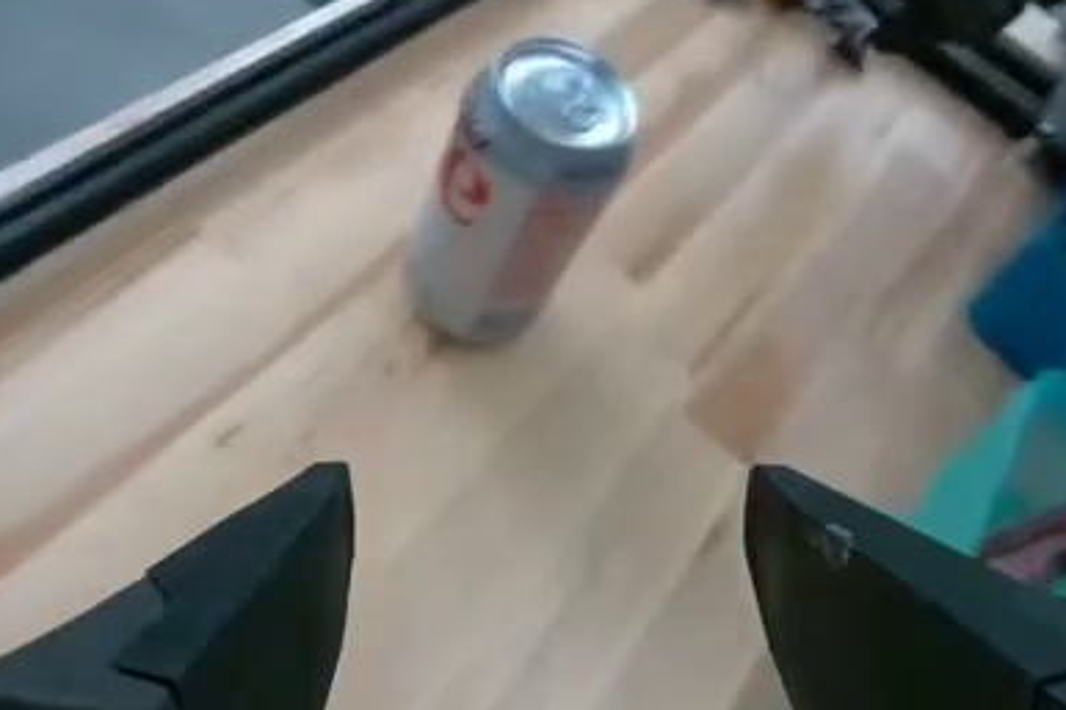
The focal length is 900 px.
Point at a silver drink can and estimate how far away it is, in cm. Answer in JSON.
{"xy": [542, 139], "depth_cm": 29.9}
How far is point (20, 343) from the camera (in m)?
0.34
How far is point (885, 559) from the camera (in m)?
0.08
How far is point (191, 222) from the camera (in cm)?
38.7
